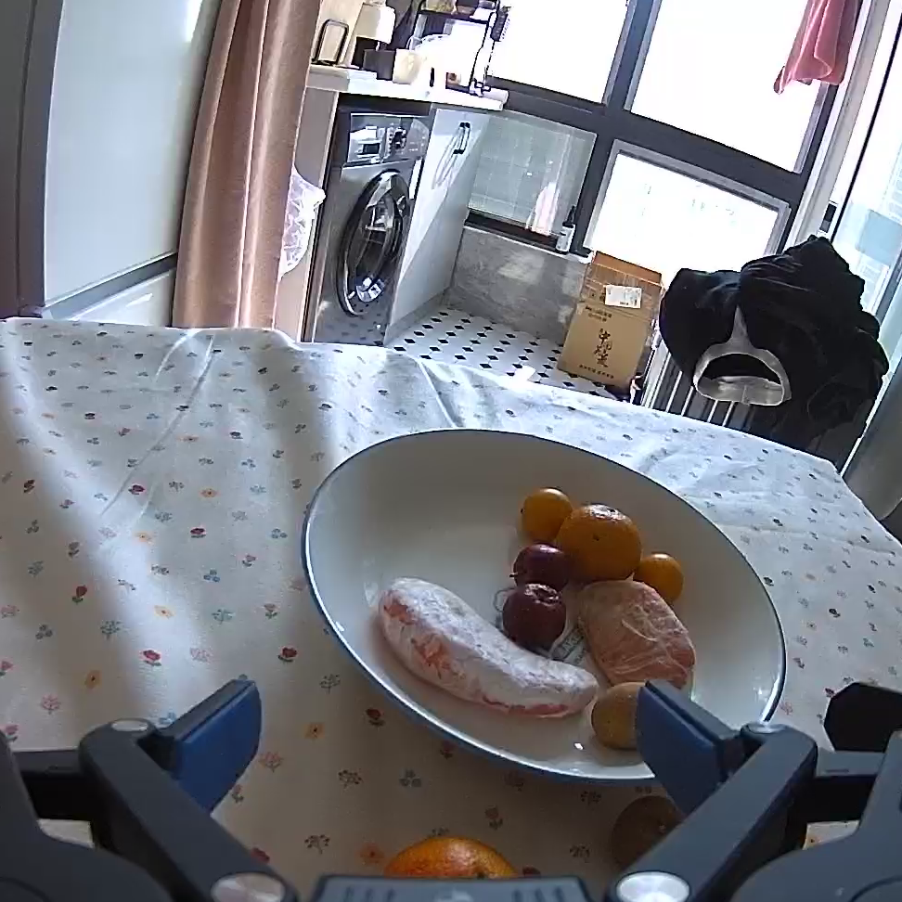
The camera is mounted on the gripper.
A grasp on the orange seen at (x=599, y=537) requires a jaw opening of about 40 millimetres.
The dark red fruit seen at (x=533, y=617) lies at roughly 278 millimetres from the camera.
